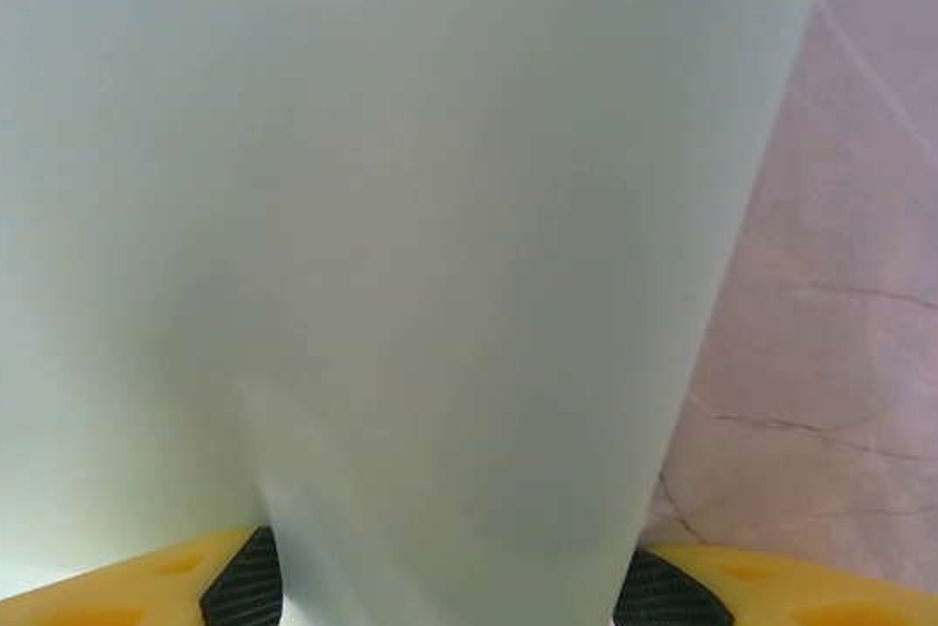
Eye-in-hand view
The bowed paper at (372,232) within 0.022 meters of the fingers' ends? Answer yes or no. No
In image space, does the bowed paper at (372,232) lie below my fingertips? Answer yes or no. No
